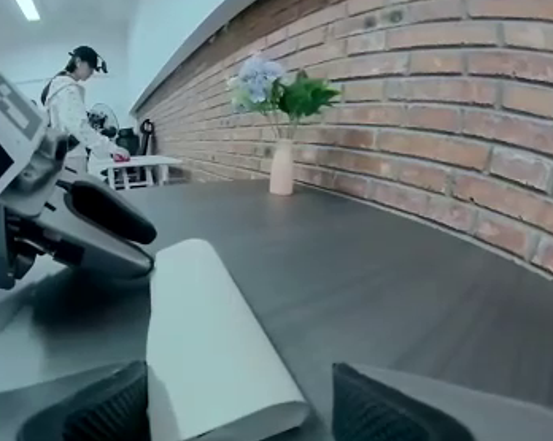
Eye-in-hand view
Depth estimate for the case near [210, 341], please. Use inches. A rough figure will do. 4 in.
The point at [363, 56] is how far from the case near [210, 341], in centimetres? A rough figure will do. 68 cm.
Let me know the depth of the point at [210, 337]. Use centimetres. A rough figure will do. 10 cm.
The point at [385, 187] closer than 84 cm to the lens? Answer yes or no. Yes.
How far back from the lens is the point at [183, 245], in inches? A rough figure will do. 8 in.
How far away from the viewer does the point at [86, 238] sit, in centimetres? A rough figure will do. 14 cm.
